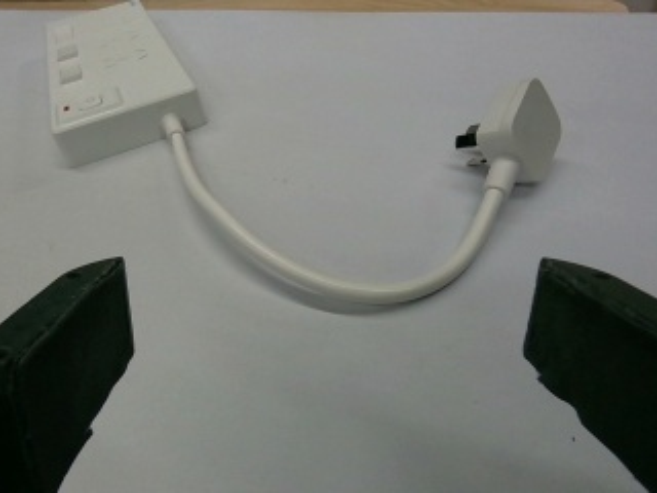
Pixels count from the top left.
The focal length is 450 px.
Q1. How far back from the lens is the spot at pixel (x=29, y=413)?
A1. Looks like 5.7 centimetres.

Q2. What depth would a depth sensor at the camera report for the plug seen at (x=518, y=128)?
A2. I'd say 19.2 centimetres.

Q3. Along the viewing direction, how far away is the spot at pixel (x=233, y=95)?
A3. 29.7 centimetres from the camera.

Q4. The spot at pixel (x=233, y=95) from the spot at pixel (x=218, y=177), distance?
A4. Approximately 9.3 centimetres.

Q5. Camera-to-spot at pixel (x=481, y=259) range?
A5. It's about 18.3 centimetres away.

